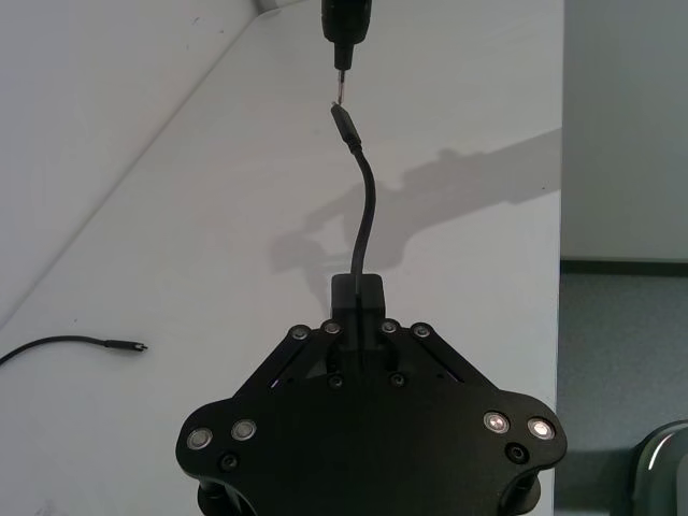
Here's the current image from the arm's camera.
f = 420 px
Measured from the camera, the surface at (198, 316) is 32.2 centimetres away.
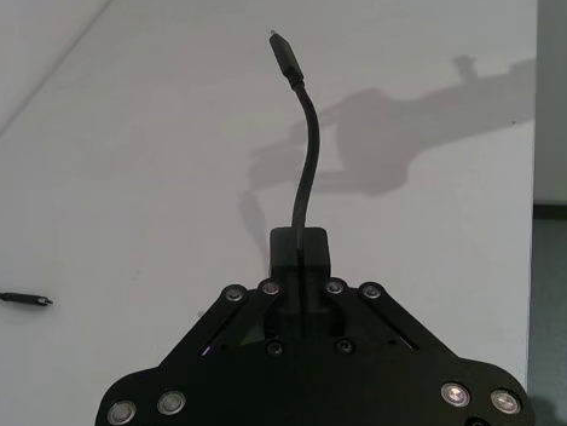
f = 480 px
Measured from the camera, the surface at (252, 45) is 50.0 centimetres away.
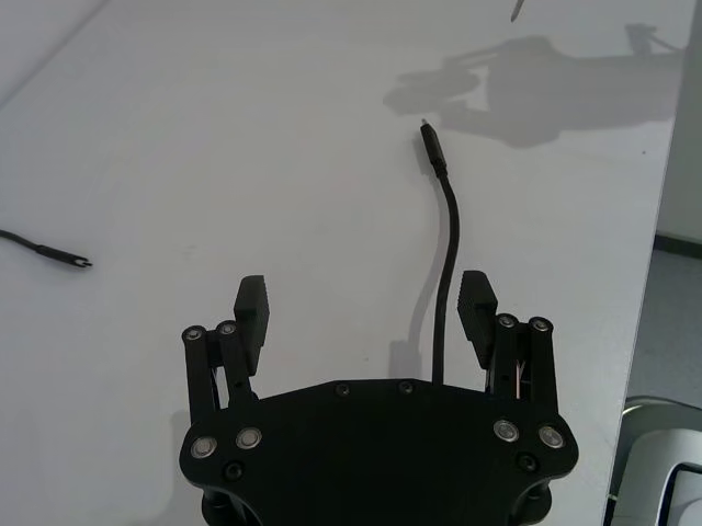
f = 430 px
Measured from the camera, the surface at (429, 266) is 23.0 centimetres away.
